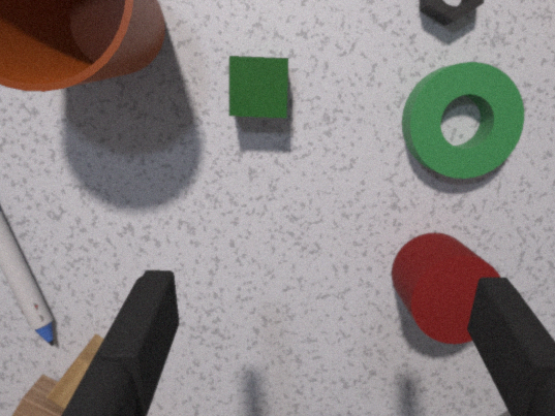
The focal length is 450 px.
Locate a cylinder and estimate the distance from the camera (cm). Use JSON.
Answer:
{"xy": [439, 284], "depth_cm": 25.7}

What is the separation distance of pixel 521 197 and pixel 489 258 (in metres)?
0.05

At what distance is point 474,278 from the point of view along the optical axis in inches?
10.08

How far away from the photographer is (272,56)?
272mm

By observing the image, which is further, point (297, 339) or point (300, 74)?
point (297, 339)

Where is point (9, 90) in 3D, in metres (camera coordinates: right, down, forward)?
(-0.163, -0.072, 0.276)

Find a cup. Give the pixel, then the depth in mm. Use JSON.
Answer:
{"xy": [56, 18], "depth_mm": 250}

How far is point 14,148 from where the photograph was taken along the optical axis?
285 millimetres

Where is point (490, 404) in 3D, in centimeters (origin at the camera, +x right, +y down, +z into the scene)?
(15.7, 14.5, 32.9)

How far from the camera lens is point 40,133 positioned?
283mm

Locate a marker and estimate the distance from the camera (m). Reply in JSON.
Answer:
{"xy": [13, 266], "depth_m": 0.290}

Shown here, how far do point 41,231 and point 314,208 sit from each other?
179mm

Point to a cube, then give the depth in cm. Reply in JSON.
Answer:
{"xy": [257, 87], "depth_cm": 24.5}

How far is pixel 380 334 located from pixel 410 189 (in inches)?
4.15

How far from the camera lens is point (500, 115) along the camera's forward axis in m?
0.26

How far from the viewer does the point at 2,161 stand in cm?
28.6

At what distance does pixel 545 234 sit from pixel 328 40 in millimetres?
194

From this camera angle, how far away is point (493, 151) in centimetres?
26.7

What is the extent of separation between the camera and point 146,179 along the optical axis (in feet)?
0.95

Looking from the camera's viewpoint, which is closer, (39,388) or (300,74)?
(300,74)
